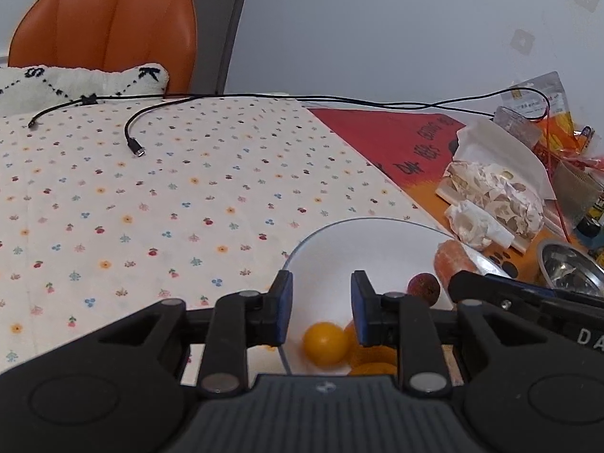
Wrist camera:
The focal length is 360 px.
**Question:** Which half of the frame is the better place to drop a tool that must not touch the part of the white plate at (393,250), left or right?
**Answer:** left

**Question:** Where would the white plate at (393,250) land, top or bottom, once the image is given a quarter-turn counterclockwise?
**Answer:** top

